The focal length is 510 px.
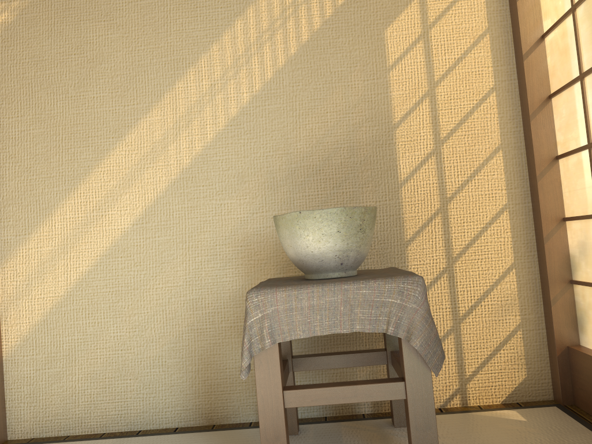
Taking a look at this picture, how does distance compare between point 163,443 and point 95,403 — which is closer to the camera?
point 163,443

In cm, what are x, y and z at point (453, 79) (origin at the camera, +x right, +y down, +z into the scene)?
(67, -61, 218)

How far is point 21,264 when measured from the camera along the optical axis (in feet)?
7.36

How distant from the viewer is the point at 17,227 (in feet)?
7.38

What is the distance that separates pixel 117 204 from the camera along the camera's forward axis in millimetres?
2231

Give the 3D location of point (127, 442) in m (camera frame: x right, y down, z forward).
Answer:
(-0.66, 0.87, 2.02)

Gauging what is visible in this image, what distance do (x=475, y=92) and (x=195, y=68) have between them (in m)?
1.21

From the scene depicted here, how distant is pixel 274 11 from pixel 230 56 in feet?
0.90

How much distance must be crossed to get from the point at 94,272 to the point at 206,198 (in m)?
0.58

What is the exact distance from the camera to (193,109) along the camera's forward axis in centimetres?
223

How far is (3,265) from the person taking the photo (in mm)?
2246

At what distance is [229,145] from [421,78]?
34.3 inches

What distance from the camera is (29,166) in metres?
2.26

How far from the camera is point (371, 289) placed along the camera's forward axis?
1.50 m

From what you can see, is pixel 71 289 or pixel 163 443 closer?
pixel 163 443

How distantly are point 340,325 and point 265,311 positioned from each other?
0.22 metres

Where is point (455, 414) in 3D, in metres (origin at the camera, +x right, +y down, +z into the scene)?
(0.62, 0.75, 2.00)

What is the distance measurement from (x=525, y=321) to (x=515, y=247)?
1.01ft

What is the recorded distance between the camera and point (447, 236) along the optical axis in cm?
215

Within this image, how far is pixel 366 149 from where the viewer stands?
86.0 inches
